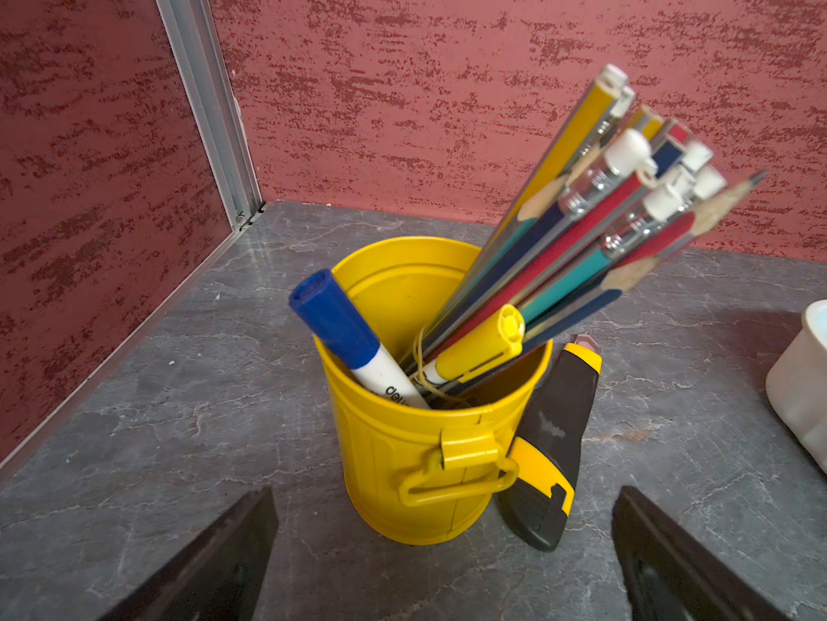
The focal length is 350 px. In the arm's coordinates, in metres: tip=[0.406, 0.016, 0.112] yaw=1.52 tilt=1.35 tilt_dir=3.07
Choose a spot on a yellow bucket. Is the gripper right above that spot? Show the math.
Yellow bucket: pixel (428, 464)
Going straight down, the gripper lands at: (423, 607)
Gap right in the image ~ -0.003 m
Gap up in the image ~ 0.017 m
Image right, in the arm's axes = (cos(yaw), sin(yaw)) = (cos(1.52), sin(1.52)) = (0.051, 0.999)
Image up, in the arm's axes = (-sin(yaw), cos(yaw)) = (-0.999, 0.051)
Move = gap right * image right + gap up * image up = -0.003 * (0.051, 0.999) + 0.017 * (-0.999, 0.051) = (-0.017, -0.002) m
Target = tip + move = (0.406, 0.016) + (-0.017, -0.002) = (0.389, 0.014) m
Length of the move = sqrt((-0.017)**2 + (-0.002)**2) = 0.017 m
Lined up (within 0.02 m)? 0.017 < 0.02, so yes
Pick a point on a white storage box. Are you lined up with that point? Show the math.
White storage box: pixel (817, 380)
Going straight down, the gripper lands at: (423, 607)
Gap right in the image ~ 0.238 m
Gap up in the image ~ 0.097 m
Image right, in the arm's axes = (cos(yaw), sin(yaw)) = (cos(1.52), sin(1.52)) = (0.051, 0.999)
Image up, in the arm's axes = (-sin(yaw), cos(yaw)) = (-0.999, 0.051)
Move = gap right * image right + gap up * image up = 0.238 * (0.051, 0.999) + 0.097 * (-0.999, 0.051) = (-0.085, 0.243) m
Target = tip + move = (0.406, 0.016) + (-0.085, 0.243) = (0.321, 0.259) m
Length of the move = sqrt((-0.085)**2 + 0.243**2) = 0.257 m
Lined up (within 0.02 m)? 0.257 >= 0.02, so no
